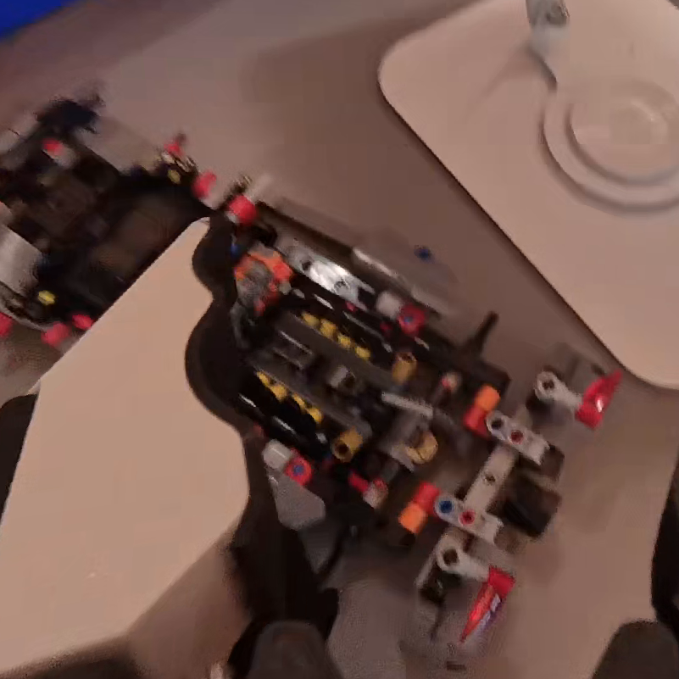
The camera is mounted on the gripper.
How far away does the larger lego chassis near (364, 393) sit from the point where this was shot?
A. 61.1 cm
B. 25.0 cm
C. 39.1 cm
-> B
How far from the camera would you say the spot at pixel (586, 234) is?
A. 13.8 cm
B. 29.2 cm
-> B
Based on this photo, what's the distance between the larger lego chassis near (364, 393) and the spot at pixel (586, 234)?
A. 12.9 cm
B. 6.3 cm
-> A
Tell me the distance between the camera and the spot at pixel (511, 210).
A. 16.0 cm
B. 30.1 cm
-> B
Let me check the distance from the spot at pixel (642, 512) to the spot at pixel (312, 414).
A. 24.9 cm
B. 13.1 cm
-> B
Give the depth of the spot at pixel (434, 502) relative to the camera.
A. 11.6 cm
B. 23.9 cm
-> B
